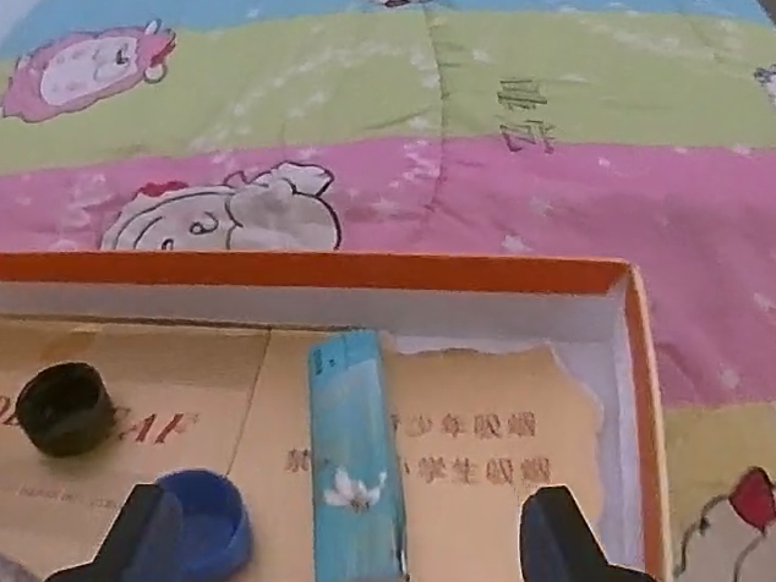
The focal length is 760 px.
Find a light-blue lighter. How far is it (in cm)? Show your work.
Position in the image: (354, 460)
Edge pixels: (310, 469), (400, 466)
Size in the image = sqrt((400 - 310)^2 + (469 - 466)^2) = 90 px
Real size: about 2.3 cm
Depth = focal length * real size / size in the image = 760 * 2.3 / 90 = 19.4 cm
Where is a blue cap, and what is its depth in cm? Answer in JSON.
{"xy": [207, 525], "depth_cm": 18.4}
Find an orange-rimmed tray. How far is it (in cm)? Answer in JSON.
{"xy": [234, 270], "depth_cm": 22.9}
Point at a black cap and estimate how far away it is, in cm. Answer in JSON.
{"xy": [64, 408], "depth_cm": 22.4}
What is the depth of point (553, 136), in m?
0.299
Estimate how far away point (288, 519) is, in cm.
19.4
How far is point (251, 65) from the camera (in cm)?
37.2
